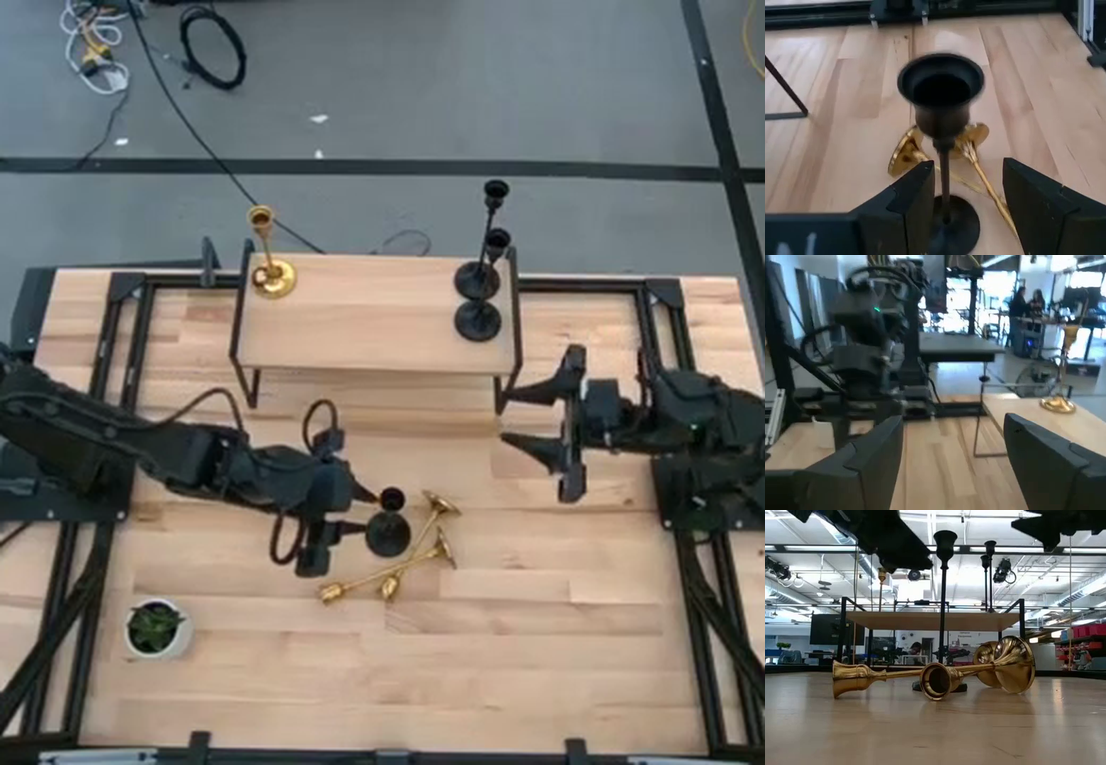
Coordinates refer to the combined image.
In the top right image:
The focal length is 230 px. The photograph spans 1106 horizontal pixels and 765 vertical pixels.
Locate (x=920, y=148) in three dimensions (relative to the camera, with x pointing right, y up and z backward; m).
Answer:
(-0.016, -0.024, -0.259)

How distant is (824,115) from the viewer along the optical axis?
349 mm

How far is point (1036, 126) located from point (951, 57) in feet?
0.857

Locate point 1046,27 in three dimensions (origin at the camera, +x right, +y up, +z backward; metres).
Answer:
(0.229, 0.207, -0.462)

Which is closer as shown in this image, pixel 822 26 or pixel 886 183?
pixel 886 183

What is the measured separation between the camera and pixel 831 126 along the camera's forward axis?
33.5 cm

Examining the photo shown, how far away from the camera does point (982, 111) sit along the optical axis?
33.5 cm

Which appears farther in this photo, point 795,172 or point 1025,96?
point 1025,96

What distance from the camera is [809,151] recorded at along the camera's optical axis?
31.0 centimetres

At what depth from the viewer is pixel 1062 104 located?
0.335 metres

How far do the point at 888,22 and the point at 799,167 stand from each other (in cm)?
33.5

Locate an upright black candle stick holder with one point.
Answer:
(941, 106)

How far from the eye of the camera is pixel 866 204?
0.065 metres

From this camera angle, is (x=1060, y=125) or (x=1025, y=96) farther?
(x=1025, y=96)

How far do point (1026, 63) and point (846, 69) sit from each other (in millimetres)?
317

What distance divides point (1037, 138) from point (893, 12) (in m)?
0.384

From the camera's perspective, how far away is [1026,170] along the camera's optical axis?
0.086 m

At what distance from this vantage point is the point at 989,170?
0.908 feet
